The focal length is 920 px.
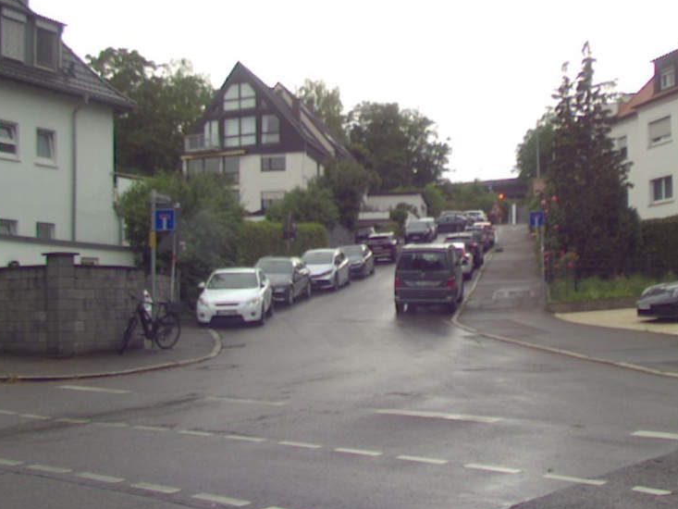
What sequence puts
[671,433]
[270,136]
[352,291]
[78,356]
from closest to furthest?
[671,433], [78,356], [352,291], [270,136]

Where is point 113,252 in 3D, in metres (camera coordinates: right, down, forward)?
(-6.47, -0.05, 26.80)

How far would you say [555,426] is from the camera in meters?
9.00

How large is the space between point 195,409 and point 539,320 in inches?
602

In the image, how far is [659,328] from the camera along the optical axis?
20.3m

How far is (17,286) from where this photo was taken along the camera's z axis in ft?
59.6

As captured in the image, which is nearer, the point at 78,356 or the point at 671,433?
the point at 671,433

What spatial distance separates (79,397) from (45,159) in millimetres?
17937

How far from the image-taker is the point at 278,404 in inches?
450

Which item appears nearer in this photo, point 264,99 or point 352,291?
point 352,291

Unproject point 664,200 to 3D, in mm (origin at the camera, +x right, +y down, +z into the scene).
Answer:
(16050, -2591, 44901)

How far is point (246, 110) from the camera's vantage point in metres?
70.3

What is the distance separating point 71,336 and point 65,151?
44.7 ft

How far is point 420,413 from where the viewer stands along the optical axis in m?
10.1

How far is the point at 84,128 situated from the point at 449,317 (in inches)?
528

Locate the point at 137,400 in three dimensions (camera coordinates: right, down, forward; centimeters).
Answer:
(-275, 194, 1272)

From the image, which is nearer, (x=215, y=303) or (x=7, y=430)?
(x=7, y=430)

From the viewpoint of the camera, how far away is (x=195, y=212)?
28.3 m

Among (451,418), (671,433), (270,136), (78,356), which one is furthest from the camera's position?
(270,136)

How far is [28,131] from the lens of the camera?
94.1 ft

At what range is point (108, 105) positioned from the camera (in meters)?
30.9

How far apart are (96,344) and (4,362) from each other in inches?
67.5

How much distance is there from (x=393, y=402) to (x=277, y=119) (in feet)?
195
